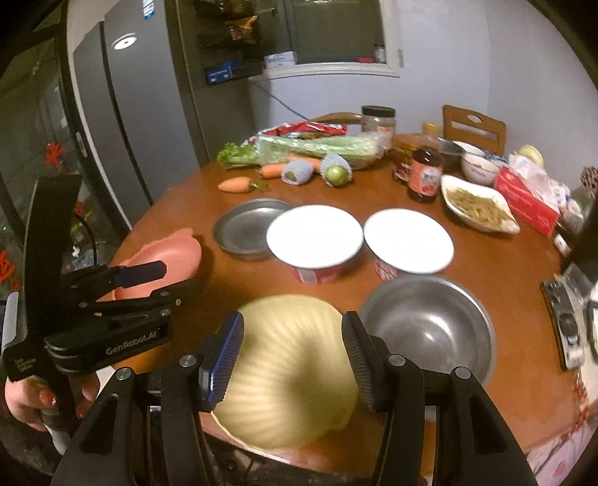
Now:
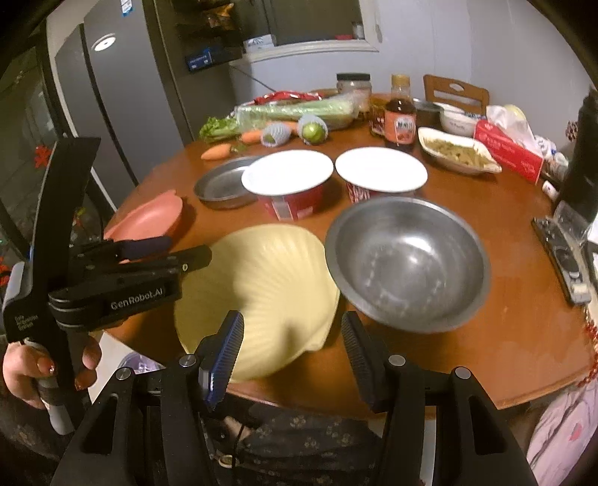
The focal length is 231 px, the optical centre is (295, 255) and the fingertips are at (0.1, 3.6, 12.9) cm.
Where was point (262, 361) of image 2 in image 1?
[284, 432]
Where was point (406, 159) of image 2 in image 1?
[432, 228]
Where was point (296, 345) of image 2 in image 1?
[319, 422]
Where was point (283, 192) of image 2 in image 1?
[312, 265]
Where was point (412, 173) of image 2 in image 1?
[438, 249]
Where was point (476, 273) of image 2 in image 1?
[484, 354]
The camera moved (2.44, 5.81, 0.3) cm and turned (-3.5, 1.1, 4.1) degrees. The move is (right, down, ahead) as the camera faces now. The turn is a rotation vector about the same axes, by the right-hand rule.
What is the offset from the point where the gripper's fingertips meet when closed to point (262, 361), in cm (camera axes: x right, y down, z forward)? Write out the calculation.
In image 1: (284, 432)
Lens distortion: too large to triangulate
Depth by eye ≈ 15.5 cm
Right of the camera ≈ -2.4 cm
Down from the camera ≈ 7.7 cm
Offset = (right, down, depth) - fingertips = (-2.4, 7.7, 15.5) - (0.1, 3.6, 12.9) = (-2.5, 4.1, 2.6) cm
Would closing now pinch that exact spot? no
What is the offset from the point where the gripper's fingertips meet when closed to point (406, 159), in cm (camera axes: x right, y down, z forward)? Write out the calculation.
In image 1: (432, 228)
Lens distortion: too large to triangulate
Depth by eye ≈ 25.4 cm
Right of the camera ≈ 14.3 cm
Down from the camera ≈ -12.4 cm
Offset = (right, down, depth) - fingertips = (14.3, -12.4, 25.4) - (0.1, 3.6, 12.9) = (14.2, -16.0, 12.5) cm
Would closing now pinch that exact spot? no
